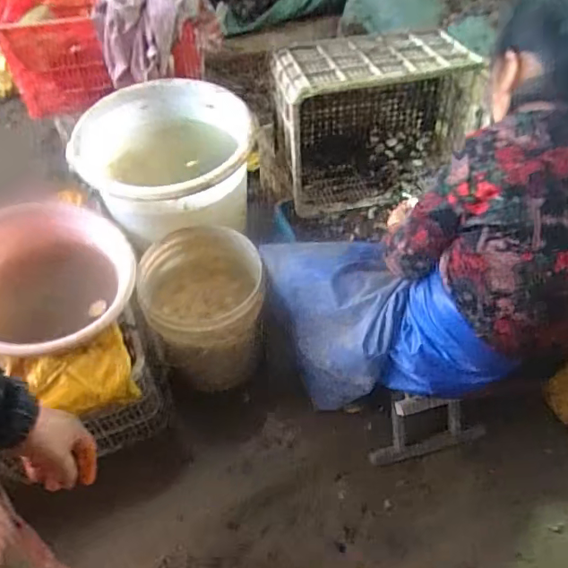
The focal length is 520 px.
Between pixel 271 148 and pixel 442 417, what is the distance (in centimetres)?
105.3

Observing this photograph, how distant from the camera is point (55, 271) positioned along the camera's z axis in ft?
3.557

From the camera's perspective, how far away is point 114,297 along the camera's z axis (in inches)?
42.94

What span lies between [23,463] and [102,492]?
2.609 ft

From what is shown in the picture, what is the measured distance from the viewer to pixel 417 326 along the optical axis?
1019 mm

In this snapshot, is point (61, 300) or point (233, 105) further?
point (233, 105)

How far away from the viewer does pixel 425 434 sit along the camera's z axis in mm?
1350

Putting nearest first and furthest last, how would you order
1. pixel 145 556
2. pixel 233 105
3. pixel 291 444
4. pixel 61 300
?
pixel 61 300, pixel 145 556, pixel 291 444, pixel 233 105

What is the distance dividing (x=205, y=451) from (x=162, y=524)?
0.682ft

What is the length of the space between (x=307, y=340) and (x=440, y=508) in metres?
0.525

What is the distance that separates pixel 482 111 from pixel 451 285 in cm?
71.3

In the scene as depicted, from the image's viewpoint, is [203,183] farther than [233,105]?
No

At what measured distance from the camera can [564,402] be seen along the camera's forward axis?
131.7 cm

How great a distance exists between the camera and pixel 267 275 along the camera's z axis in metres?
1.322

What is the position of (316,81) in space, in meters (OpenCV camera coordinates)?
(0.082, -0.507, 1.298)

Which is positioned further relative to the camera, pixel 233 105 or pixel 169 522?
pixel 233 105

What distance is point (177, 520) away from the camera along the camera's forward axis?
4.171ft

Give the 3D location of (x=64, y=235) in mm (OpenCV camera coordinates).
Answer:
(-478, -107, 1130)

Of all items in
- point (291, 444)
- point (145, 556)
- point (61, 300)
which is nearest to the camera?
point (61, 300)

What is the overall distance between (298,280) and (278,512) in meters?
0.575

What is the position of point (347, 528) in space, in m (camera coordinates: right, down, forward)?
(0.151, 0.585, 1.240)

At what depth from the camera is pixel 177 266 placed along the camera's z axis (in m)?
1.371

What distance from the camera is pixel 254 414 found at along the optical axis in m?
1.412
